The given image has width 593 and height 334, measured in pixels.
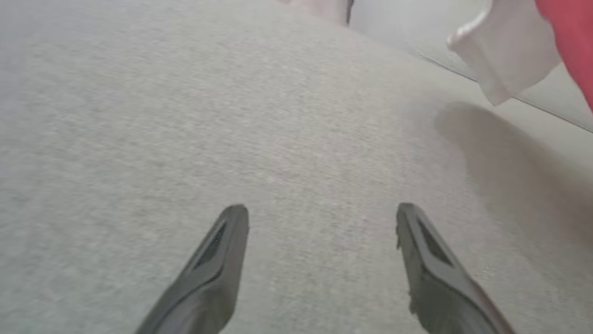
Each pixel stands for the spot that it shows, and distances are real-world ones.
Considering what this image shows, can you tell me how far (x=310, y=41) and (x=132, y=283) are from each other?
25.3 cm

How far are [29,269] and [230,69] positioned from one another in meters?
0.159

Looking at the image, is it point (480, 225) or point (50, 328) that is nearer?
point (50, 328)

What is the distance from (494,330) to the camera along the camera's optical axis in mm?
64

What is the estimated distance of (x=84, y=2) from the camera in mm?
257

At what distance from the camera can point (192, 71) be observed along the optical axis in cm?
23.1

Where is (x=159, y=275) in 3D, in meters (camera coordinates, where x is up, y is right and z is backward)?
(-0.039, -0.049, -0.138)

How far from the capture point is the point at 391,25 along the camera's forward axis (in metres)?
0.745

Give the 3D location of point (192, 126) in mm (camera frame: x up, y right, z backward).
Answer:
(20, -52, -195)

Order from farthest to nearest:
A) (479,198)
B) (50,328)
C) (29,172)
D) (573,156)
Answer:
(573,156)
(479,198)
(29,172)
(50,328)

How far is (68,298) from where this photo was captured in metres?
0.124

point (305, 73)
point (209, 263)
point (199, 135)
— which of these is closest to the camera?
point (209, 263)

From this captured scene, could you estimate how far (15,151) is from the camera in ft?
0.513

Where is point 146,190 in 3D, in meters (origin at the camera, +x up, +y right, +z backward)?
(-0.010, -0.062, -0.161)

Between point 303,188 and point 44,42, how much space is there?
0.525 ft

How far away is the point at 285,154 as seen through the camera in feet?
0.661

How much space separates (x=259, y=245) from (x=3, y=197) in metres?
0.095

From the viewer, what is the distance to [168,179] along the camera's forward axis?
0.168m

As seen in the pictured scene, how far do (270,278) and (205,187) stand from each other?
51 millimetres

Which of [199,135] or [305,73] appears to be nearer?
[199,135]

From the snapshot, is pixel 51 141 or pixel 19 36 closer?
pixel 51 141

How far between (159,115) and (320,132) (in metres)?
0.088

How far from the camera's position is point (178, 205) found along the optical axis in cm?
16.0
